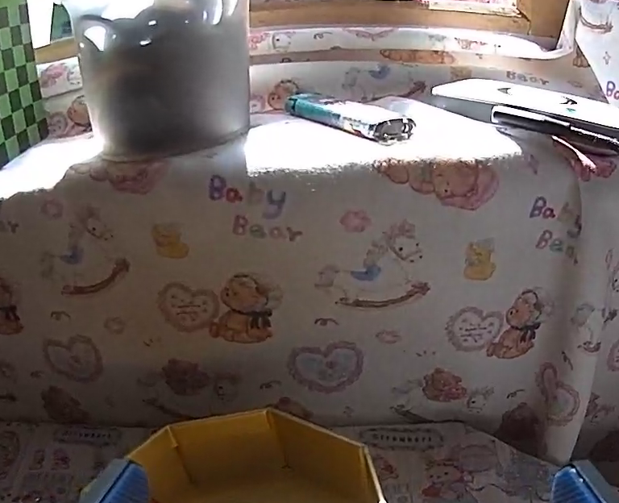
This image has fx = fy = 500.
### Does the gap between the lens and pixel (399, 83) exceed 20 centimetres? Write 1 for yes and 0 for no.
1

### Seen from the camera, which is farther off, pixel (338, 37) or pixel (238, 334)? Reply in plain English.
That's pixel (338, 37).

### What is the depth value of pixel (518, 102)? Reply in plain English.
It's roughly 20.6 centimetres from the lens.

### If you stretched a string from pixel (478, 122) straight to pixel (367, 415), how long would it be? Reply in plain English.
My estimate is 15.7 centimetres.

